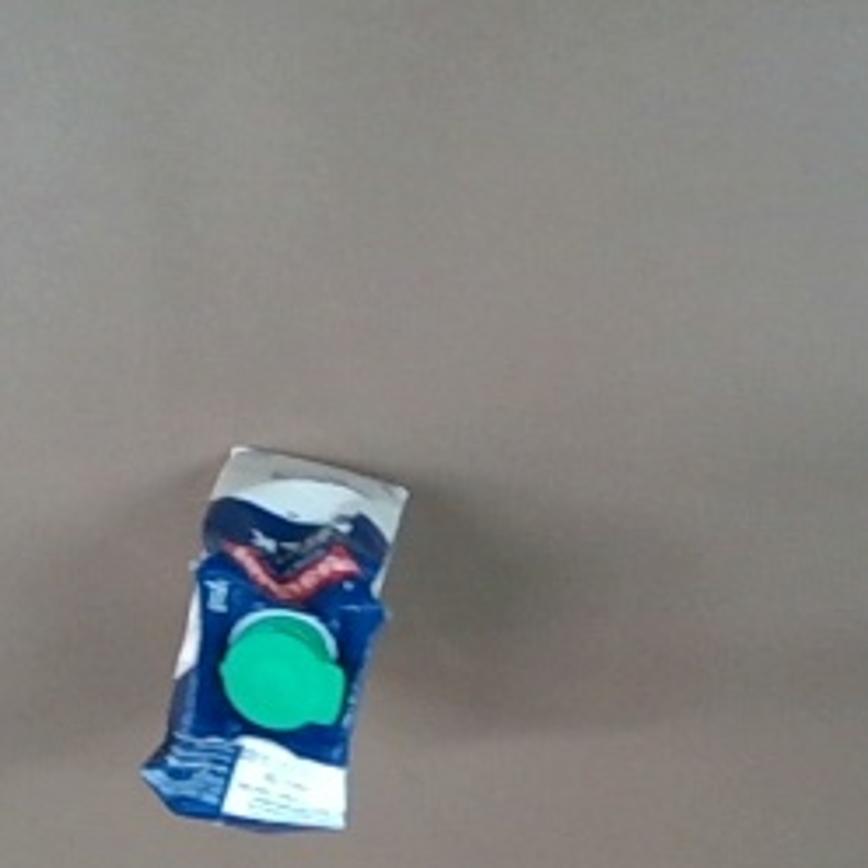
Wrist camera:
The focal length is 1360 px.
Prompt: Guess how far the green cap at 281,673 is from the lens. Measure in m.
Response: roughly 0.384 m

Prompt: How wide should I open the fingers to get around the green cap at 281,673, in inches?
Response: roughly 1.3 in

